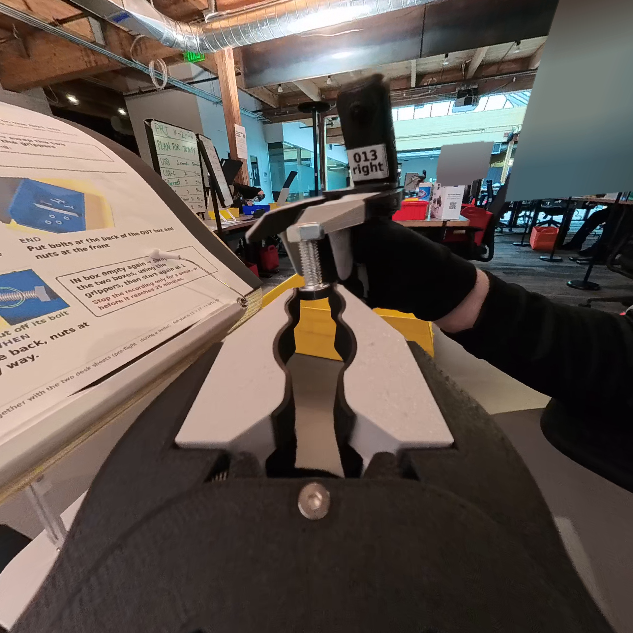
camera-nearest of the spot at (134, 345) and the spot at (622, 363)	the spot at (134, 345)
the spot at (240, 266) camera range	12.6 inches
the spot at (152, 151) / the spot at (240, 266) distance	39.0 inches
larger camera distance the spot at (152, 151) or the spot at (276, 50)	the spot at (276, 50)
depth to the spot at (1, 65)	168.0 inches
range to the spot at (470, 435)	2.5 inches
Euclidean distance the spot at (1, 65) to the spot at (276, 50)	180.2 inches
